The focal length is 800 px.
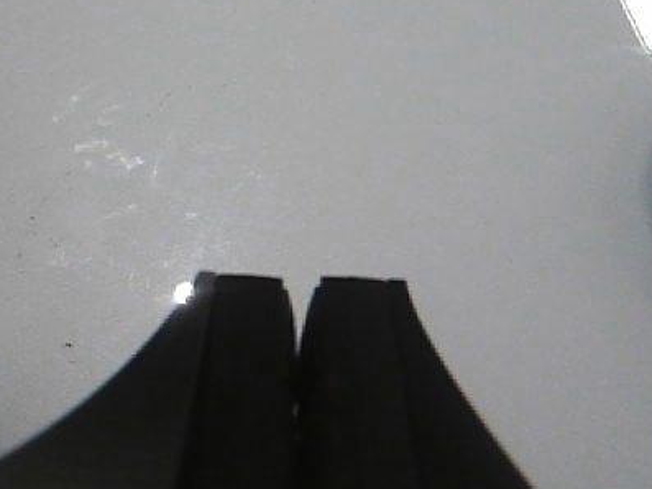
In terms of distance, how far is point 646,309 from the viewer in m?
0.367

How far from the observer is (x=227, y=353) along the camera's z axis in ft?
0.319

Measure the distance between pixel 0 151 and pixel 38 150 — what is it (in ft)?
0.060

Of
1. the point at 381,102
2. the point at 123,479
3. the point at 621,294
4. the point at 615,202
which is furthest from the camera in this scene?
the point at 381,102

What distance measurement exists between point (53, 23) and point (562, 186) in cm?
29.6

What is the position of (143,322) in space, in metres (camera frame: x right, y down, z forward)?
(-0.078, 0.033, 0.350)

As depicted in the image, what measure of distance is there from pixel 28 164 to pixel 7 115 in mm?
37

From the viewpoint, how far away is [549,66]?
45.3cm

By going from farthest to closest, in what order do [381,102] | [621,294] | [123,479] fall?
1. [381,102]
2. [621,294]
3. [123,479]

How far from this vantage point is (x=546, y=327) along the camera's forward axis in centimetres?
35.9

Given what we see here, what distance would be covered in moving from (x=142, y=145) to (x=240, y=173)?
0.054 meters

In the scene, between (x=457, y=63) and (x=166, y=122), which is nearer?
(x=166, y=122)

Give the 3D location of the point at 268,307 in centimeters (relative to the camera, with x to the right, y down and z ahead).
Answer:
(-0.8, 0.8, 10.8)

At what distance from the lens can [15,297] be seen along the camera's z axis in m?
0.353

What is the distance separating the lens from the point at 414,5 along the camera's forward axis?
478 mm

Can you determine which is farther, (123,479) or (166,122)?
(166,122)

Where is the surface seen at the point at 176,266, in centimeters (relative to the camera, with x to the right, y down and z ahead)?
(-6.8, 1.0, 36.6)

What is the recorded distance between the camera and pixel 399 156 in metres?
0.410

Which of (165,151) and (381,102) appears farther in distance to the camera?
(381,102)

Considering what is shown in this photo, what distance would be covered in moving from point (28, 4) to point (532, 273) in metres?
0.323

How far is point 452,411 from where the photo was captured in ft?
0.291

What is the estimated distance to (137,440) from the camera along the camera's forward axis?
7.8 centimetres

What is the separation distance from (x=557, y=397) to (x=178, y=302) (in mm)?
164
